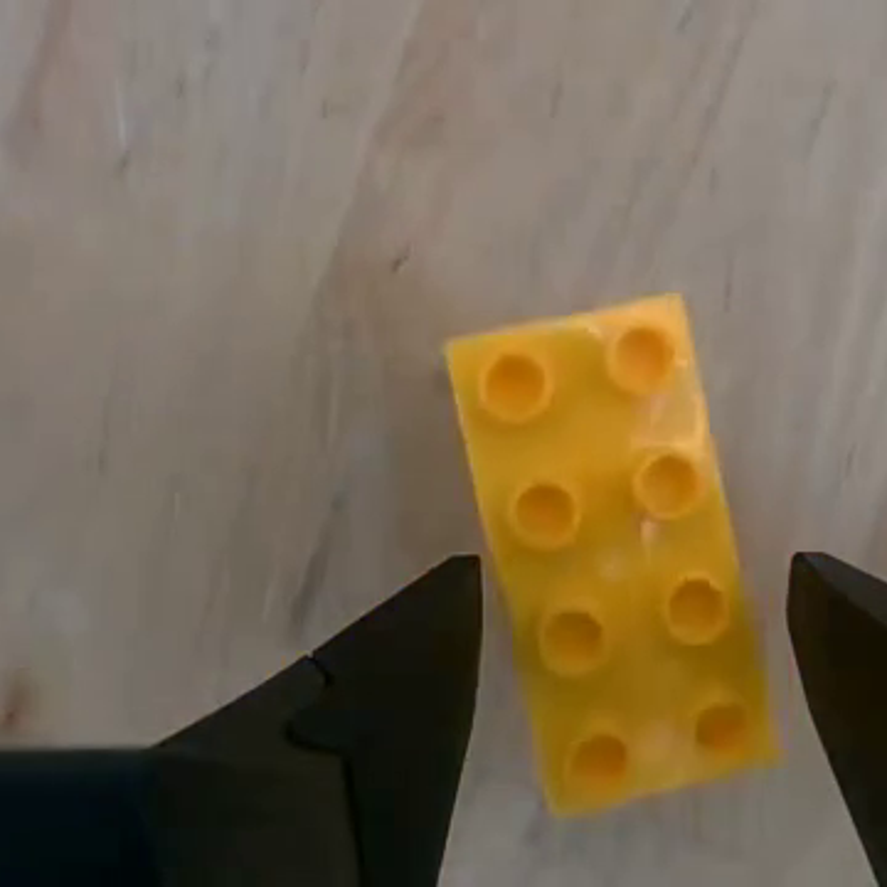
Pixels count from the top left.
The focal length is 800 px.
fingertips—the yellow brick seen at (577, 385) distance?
Around 0.029 metres
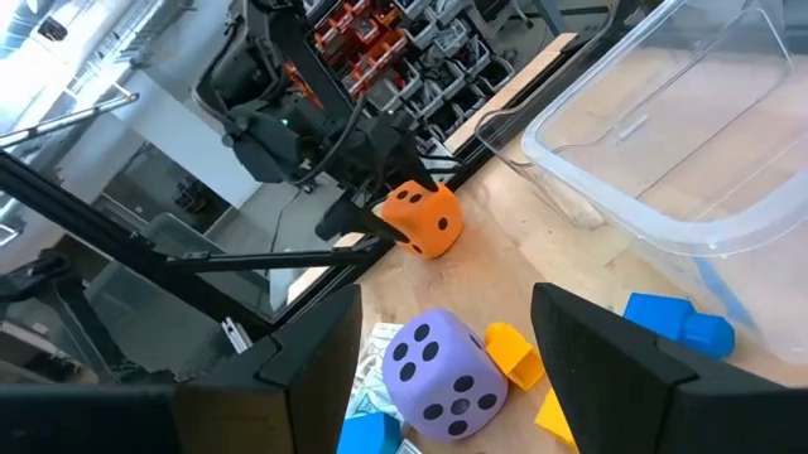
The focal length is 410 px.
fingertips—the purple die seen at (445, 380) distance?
Around 0.224 metres
